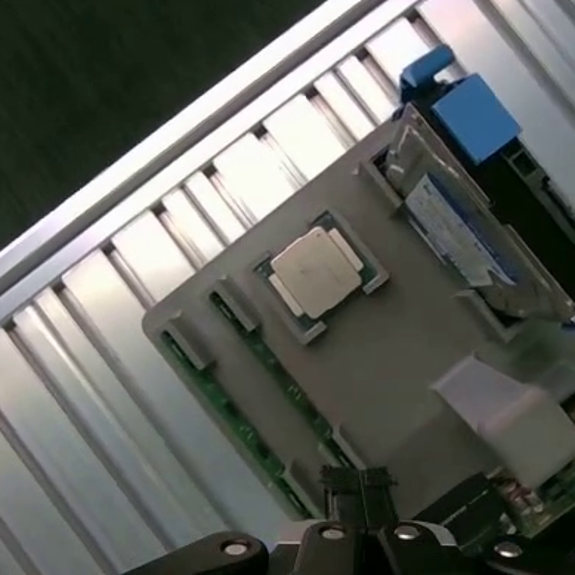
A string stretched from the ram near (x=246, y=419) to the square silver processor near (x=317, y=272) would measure 9.7 centimeters.
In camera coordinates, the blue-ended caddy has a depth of 20.3 centimeters.
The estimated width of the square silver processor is 5.0 centimeters.
